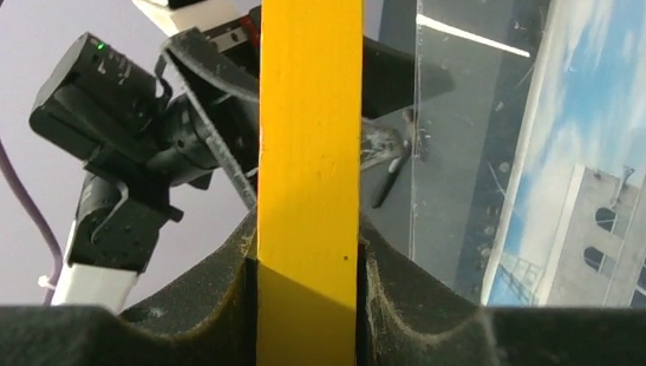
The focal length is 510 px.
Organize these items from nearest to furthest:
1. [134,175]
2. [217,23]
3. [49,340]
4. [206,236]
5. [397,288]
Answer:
[49,340], [397,288], [217,23], [134,175], [206,236]

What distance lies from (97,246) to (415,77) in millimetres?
246

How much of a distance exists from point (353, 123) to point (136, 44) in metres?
0.687

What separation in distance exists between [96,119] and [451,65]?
0.372 meters

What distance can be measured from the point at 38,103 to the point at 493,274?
0.449 metres

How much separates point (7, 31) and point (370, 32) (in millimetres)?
511

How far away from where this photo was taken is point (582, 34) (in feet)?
1.396

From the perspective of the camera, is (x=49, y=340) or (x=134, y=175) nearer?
(x=49, y=340)

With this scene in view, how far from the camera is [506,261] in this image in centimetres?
52.3

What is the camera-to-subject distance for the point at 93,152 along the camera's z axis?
1.099ft

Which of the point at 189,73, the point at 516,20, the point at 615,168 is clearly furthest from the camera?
the point at 516,20

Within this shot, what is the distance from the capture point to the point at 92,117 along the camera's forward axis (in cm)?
31.1

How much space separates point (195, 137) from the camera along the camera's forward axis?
1.039 feet

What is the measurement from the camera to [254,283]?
100 millimetres

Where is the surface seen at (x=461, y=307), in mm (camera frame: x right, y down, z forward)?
(21, 19, 78)

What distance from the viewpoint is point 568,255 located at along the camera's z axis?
0.446 metres

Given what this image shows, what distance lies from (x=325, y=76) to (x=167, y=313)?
56 mm

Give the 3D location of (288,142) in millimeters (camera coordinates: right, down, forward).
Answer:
(-7, -8, 103)

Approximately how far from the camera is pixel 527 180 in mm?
494

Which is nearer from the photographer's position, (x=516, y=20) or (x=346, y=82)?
(x=346, y=82)

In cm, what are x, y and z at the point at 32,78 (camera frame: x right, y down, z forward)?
(-40.0, -14.4, 68.8)

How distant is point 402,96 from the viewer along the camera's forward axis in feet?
1.061
